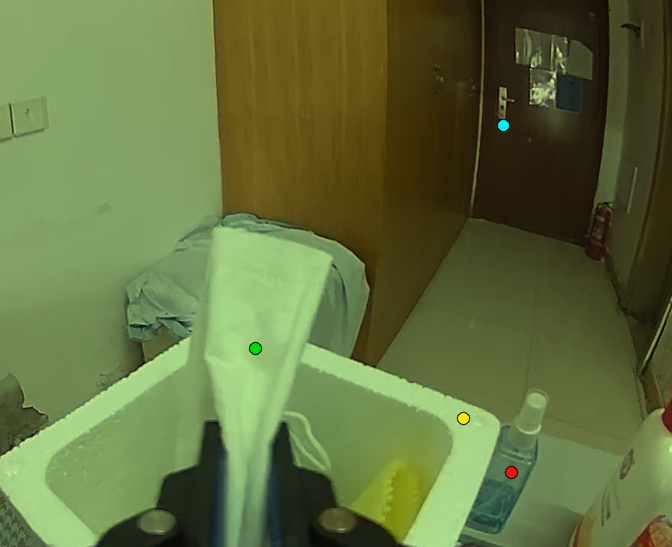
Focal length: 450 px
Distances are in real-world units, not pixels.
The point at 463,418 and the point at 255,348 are 5.2 inches apart.
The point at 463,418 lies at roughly 8.1 inches from the camera.
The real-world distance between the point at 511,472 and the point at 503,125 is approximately 138.7 inches.
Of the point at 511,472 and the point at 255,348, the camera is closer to the point at 255,348.
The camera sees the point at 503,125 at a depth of 129.8 inches.
